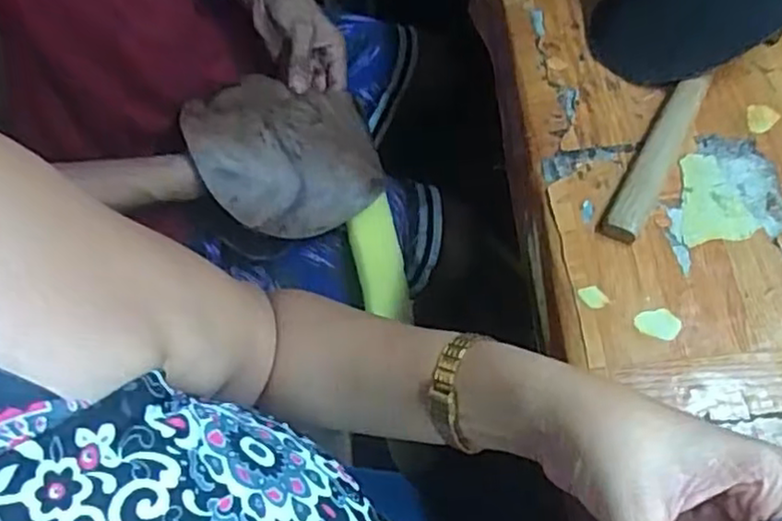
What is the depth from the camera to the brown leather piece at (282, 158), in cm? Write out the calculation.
Edge pixels: (205, 189), (364, 121)
Real size parallel to the image plane ≈ 16.4 cm
Apparent size = √((364 − 205)² + (189 − 121)²) = 173 px
Focal length ≈ 690 px
Depth = focal length × real size ÷ apparent size = 690 × 16.4 ÷ 173 = 65.4 cm
